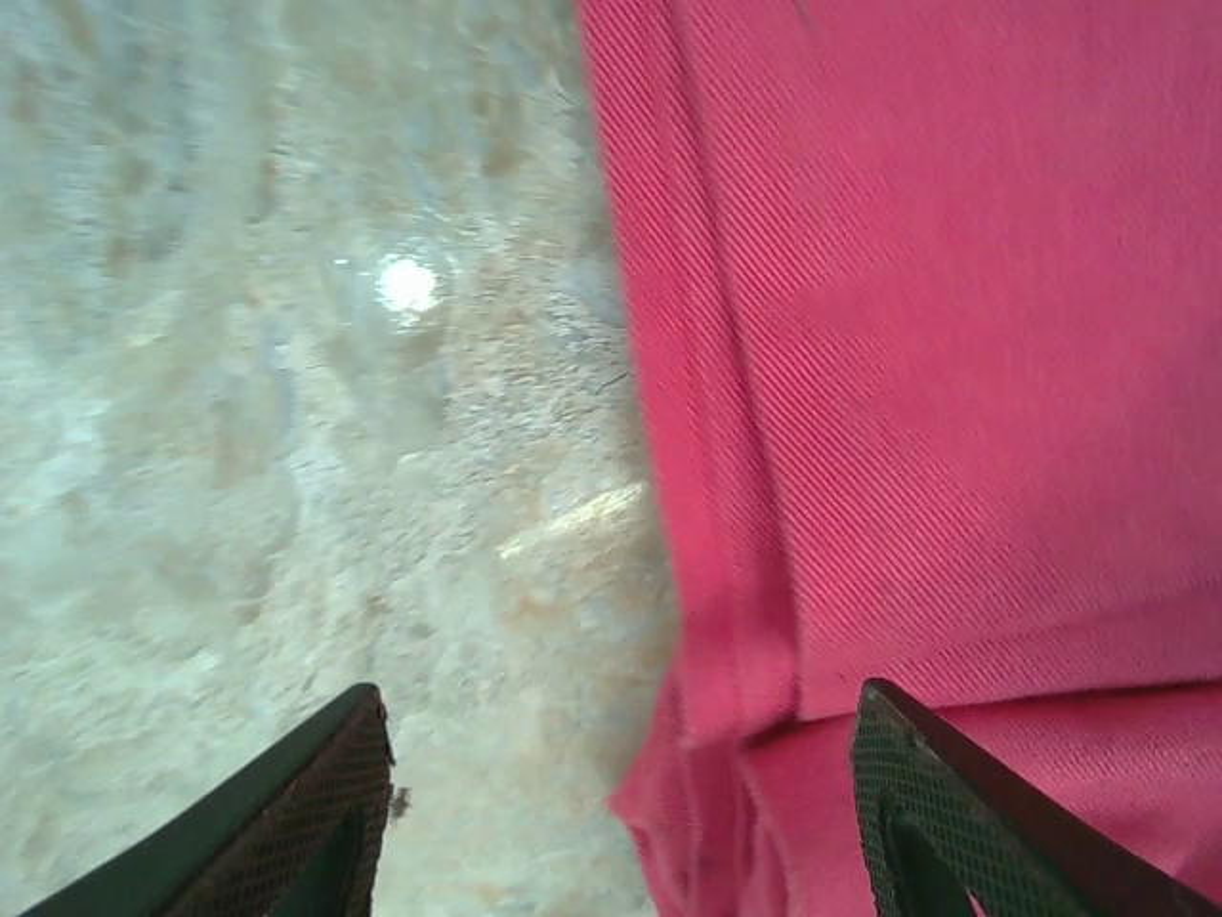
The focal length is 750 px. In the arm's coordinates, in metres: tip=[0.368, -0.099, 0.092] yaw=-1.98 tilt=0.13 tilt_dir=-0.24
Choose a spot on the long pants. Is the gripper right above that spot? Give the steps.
Long pants: at (917, 344)
Going straight down, the gripper lands at: (627, 482)
Gap right in the image ~ 0.060 m
Gap up in the image ~ 0.035 m
Image right, in the arm's axes = (cos(yaw), sin(yaw)) = (cos(-1.98), sin(-1.98)) = (-0.398, -0.917)
Image up, in the arm's axes = (-sin(yaw), cos(yaw)) = (0.917, -0.398)
Move = gap right * image right + gap up * image up = 0.060 * (-0.398, -0.917) + 0.035 * (0.917, -0.398) = (0.008, -0.069) m
New position = tip + move = (0.368, -0.099) + (0.008, -0.069) = (0.376, -0.168) m
Length of the move = sqrt(0.008**2 + (-0.069)**2) = 0.069 m
Lined up (within 0.02 m)? 0.069 >= 0.02, so no
